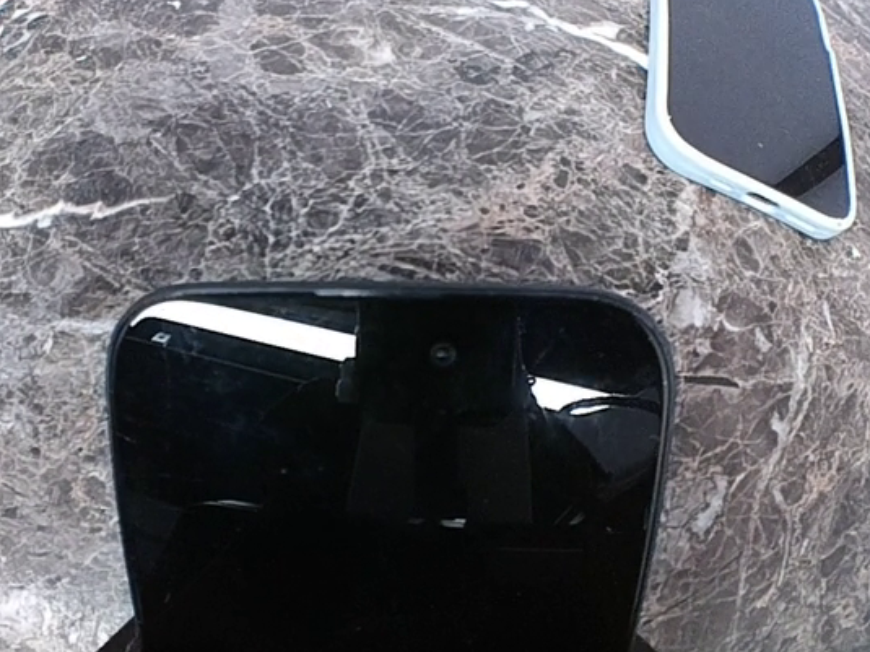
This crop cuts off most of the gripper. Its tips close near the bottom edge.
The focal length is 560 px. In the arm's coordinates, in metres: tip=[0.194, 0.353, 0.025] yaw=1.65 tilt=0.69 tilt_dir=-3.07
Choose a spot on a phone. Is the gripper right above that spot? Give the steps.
Phone: pixel (747, 109)
Going straight down, the gripper lands at: (374, 634)
Gap right in the image ≈ 0.111 m
Gap up in the image ≈ 0.129 m
Image right, in the arm's axes = (cos(yaw), sin(yaw)) = (cos(1.65), sin(1.65)) = (-0.079, 0.997)
Image up, in the arm's axes = (-sin(yaw), cos(yaw)) = (-0.997, -0.079)
Move = gap right · image right + gap up · image up = 0.111 · (-0.079, 0.997) + 0.129 · (-0.997, -0.079) = (-0.137, 0.100) m
Target = tip + move = (0.194, 0.353) + (-0.137, 0.100) = (0.057, 0.453) m
Distance to move = √((-0.137)² + 0.100²) = 0.170 m
Lined up (within 0.02 m)? 0.170 ≥ 0.02, so no
